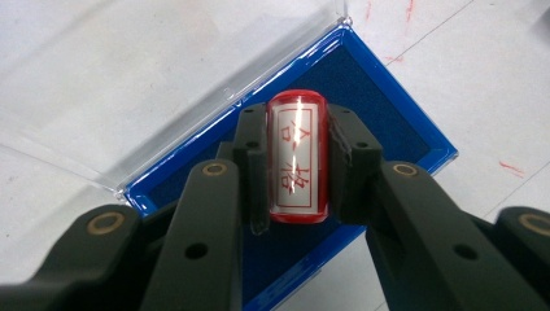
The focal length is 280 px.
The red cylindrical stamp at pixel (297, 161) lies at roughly 10.0 centimetres from the camera.
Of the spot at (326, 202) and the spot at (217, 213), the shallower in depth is the spot at (217, 213).
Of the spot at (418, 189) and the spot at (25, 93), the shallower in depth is the spot at (418, 189).
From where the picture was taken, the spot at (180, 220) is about 6.1 centimetres away.
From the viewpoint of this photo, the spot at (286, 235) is 12.7 centimetres away.
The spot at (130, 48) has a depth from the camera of 15.0 centimetres.
